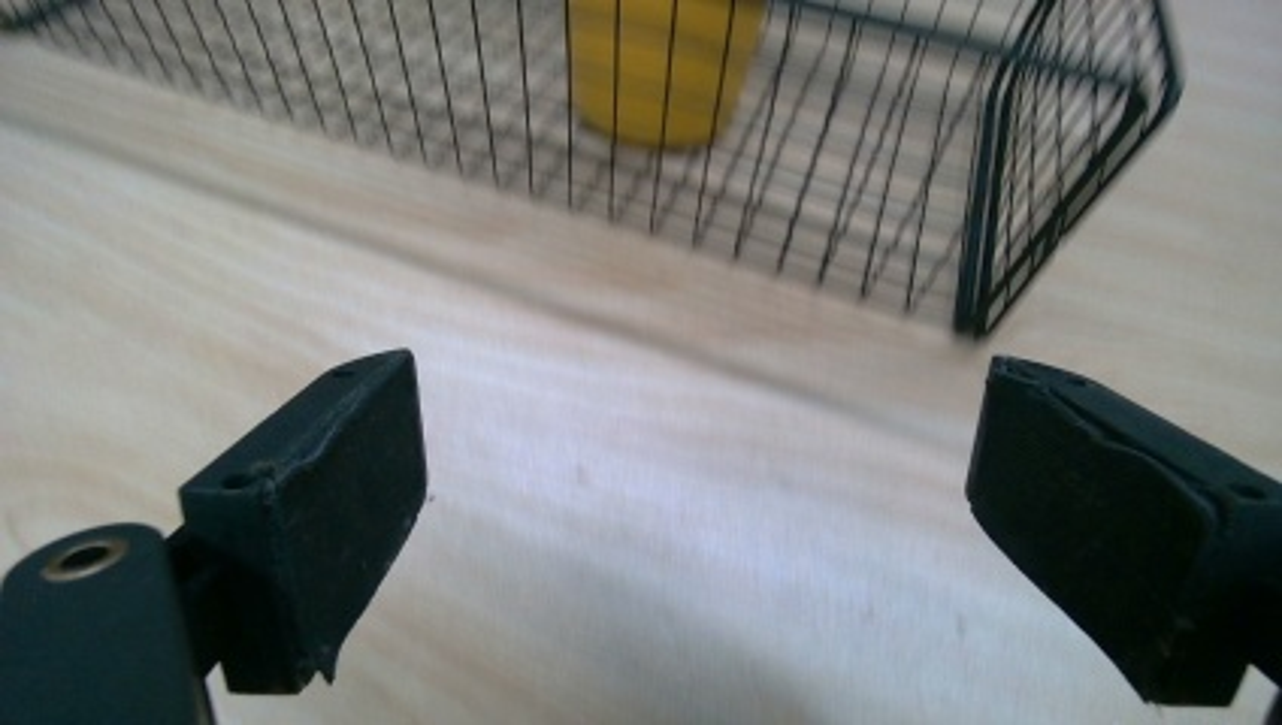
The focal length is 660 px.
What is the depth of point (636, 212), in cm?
20.8
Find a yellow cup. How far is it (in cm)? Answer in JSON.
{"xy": [681, 58], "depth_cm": 19.7}
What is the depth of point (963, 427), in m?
0.167
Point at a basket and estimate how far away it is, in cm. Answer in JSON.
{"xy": [932, 125], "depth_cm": 24.6}
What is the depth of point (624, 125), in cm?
21.7
